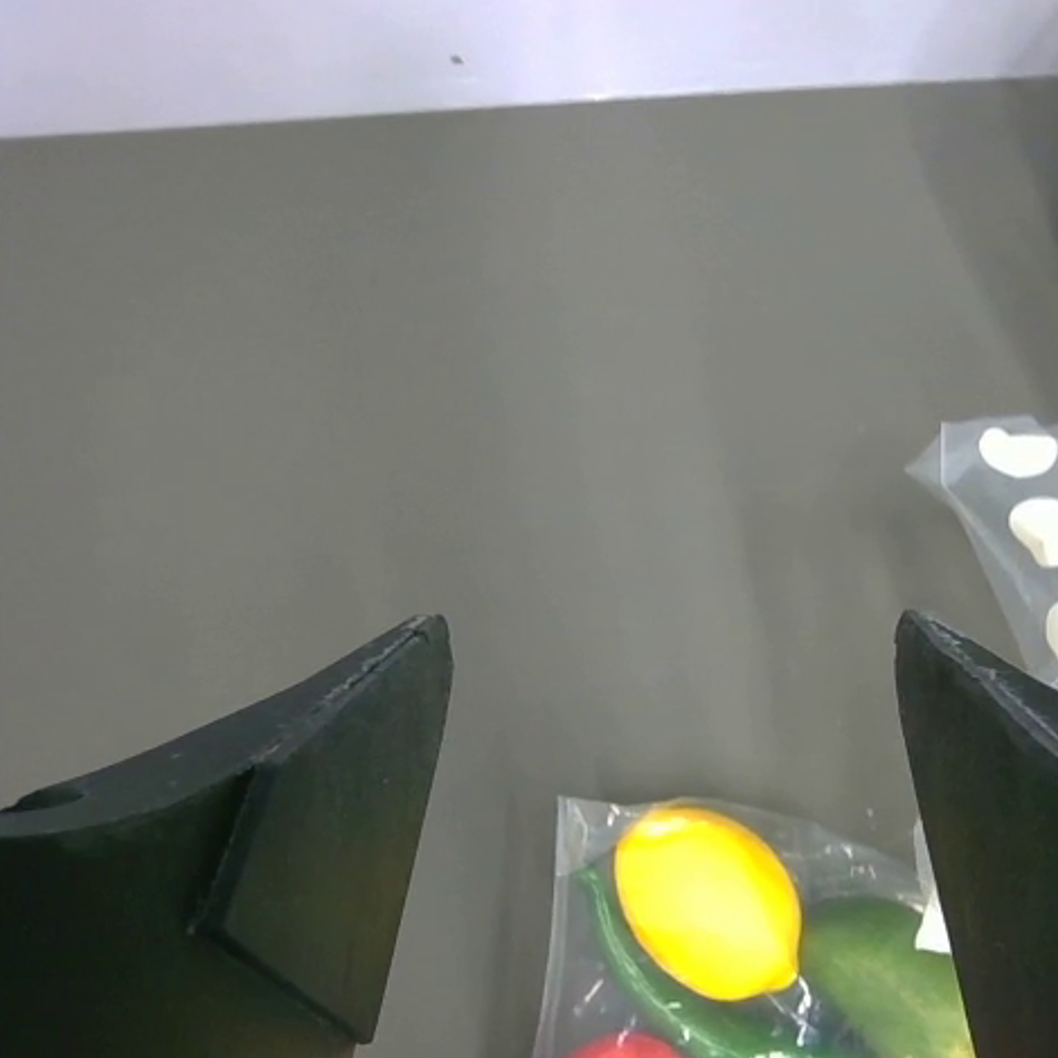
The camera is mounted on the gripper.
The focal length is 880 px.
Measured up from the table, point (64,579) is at 0 cm.
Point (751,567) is 0 cm above the table.
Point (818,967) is 4 cm above the table.
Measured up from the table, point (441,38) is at 5 cm.
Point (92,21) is 7 cm above the table.
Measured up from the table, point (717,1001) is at 3 cm.
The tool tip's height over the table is 30 cm.
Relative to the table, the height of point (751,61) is 2 cm.
